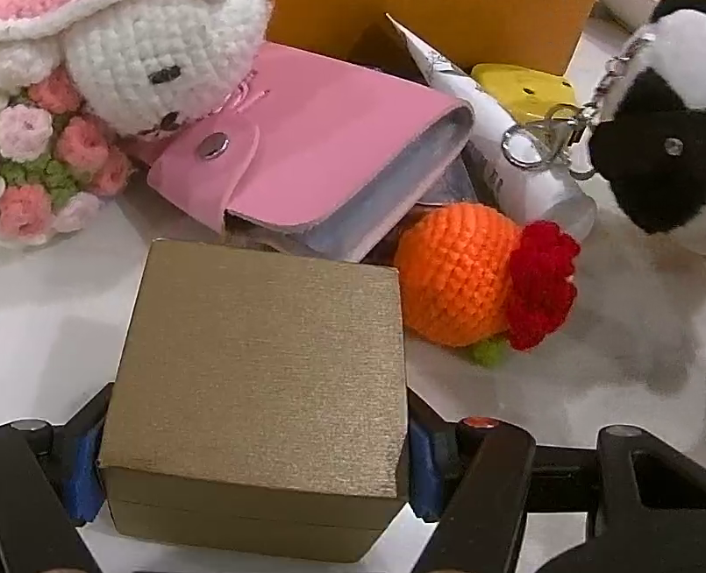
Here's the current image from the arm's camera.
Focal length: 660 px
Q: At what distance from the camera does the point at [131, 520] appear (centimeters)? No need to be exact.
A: I'd estimate 12cm.
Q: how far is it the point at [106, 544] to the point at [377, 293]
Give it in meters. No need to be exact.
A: Best guess: 0.08m.
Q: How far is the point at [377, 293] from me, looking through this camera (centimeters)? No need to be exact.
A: 13cm from the camera.
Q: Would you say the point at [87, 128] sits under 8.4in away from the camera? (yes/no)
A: yes
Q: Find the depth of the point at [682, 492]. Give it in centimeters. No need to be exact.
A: Maybe 8cm.
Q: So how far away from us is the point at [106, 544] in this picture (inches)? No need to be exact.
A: The camera is 5in from the point at [106, 544].
